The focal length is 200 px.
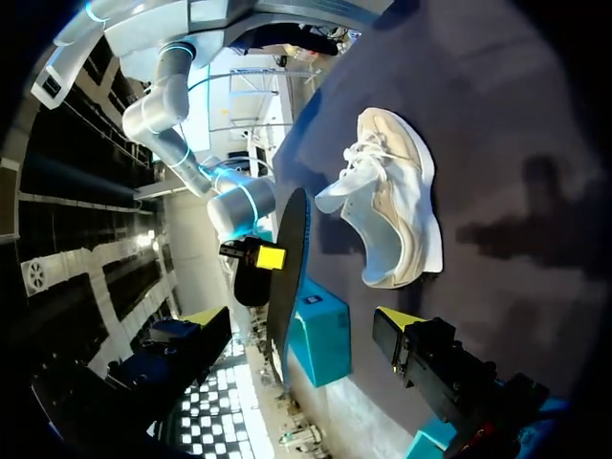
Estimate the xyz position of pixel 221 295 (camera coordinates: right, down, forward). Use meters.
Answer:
(-3.174, 2.344, 7.118)

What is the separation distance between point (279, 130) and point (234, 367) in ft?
26.59

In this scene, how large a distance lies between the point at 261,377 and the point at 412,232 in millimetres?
8146

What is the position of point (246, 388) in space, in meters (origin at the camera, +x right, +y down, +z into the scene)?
(-2.134, 5.752, 5.688)

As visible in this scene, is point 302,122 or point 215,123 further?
point 215,123

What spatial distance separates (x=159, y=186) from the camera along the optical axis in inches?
198.12

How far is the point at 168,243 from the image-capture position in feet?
20.02

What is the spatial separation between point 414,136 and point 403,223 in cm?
13.4

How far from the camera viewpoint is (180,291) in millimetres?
6510

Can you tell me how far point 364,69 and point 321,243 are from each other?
0.52 m

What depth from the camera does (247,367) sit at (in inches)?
254.13

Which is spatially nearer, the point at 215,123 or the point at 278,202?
the point at 278,202

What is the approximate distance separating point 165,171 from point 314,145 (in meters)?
7.22

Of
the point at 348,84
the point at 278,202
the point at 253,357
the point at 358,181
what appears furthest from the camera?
the point at 253,357

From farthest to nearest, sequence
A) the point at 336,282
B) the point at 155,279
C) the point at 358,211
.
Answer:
the point at 155,279, the point at 336,282, the point at 358,211

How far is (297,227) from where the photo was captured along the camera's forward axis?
0.705 ft

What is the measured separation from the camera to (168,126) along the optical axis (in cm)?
37.0

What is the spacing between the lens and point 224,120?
3.45 meters

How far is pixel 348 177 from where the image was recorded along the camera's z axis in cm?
23.1

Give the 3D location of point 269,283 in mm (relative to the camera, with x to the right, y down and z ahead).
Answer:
(-55, 79, 315)

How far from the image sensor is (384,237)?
0.29m

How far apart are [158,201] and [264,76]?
5640 mm

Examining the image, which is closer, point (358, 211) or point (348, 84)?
point (358, 211)
